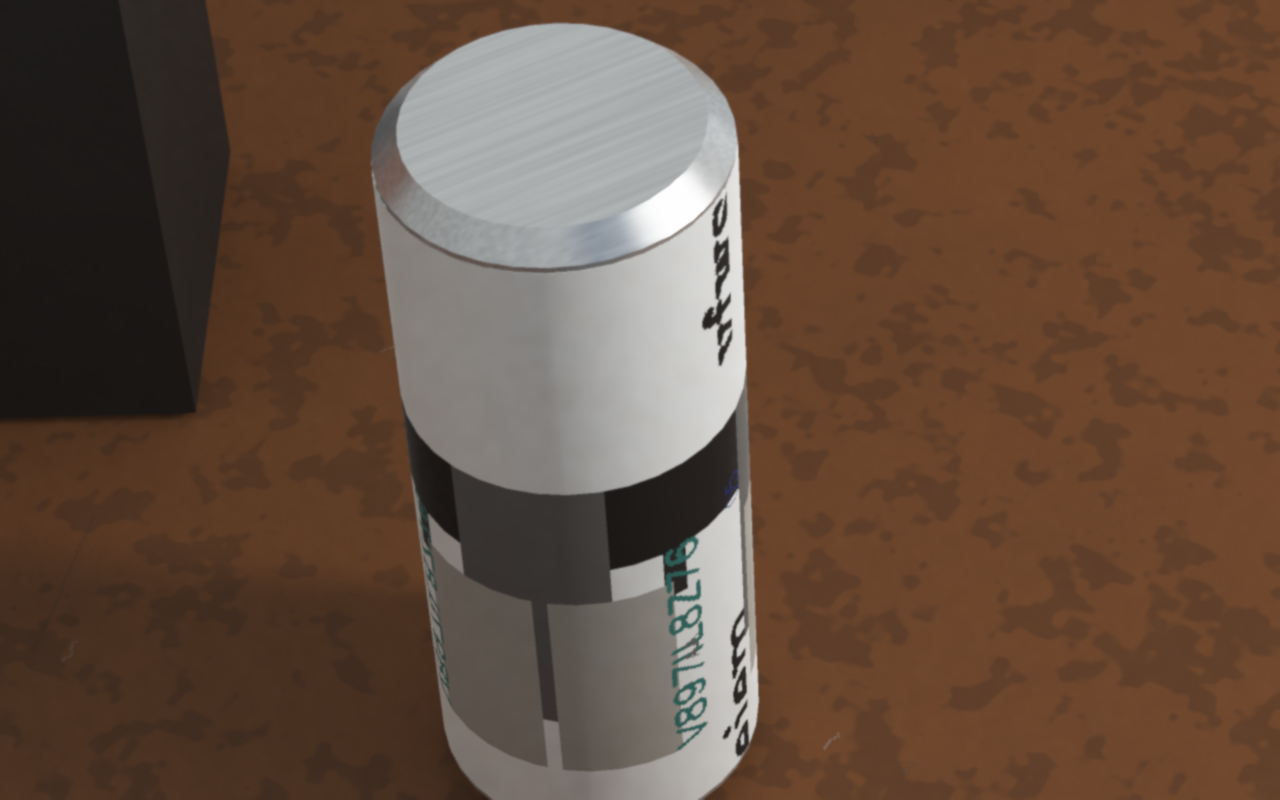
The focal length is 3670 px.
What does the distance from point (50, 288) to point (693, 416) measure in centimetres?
16.1

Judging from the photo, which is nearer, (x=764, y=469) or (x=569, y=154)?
(x=569, y=154)

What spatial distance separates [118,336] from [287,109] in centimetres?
9.3

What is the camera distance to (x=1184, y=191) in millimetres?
711

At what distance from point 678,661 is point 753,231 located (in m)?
0.15

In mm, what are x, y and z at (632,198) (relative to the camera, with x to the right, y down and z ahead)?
(-1, -28, 516)

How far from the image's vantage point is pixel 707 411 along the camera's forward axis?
0.55 m

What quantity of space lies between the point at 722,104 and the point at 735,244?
2.1cm

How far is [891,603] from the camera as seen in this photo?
0.64 meters

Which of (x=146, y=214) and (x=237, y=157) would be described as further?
(x=237, y=157)

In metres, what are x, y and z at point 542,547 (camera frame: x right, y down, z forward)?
(-0.015, 0.022, 0.554)

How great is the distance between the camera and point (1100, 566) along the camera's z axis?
0.64 m

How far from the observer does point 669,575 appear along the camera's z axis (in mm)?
563

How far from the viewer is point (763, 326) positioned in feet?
2.27

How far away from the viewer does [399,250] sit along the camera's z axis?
0.53 metres

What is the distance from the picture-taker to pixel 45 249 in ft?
2.13

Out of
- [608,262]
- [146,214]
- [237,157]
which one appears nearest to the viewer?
[608,262]

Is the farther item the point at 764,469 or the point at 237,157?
the point at 237,157

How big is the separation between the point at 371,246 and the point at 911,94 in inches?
4.47

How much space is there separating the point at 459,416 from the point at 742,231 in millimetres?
178

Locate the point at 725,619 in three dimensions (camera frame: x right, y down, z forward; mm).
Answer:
(14, 35, 582)

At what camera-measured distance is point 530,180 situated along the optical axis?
520 millimetres

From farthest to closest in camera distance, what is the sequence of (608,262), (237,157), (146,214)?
1. (237,157)
2. (146,214)
3. (608,262)
